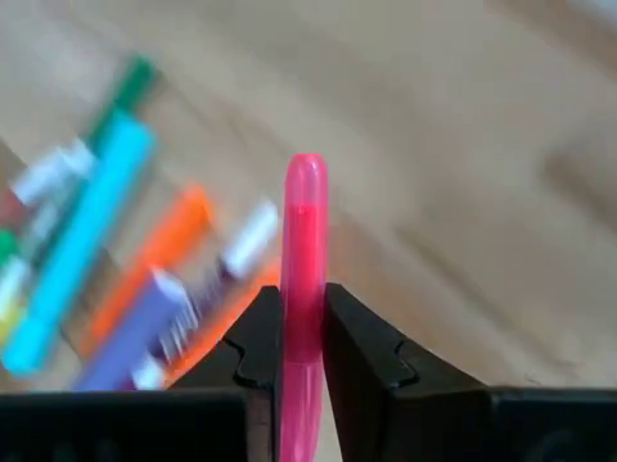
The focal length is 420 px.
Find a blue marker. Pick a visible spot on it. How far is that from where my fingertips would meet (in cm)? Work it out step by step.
Where the fingertips would meet: pixel (304, 302), depth ≈ 10.9 cm
Blue marker: pixel (126, 143), depth ≈ 17.3 cm
Forward = object depth - fingertip depth = 17.3 - 10.9 = 6.4 cm
Right of the fingertips ≈ -6.8 cm
Down from the fingertips ≈ -5.6 cm
Total distance = sqrt(forward^2 + right^2 + down^2) = sqrt(6.4^2 + (-6.8)^2 + (-5.6)^2) = 10.9 cm
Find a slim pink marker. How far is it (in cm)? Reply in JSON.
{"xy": [306, 175], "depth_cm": 9.2}
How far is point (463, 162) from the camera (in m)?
0.153
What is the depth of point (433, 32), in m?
0.158
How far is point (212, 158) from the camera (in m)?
0.176
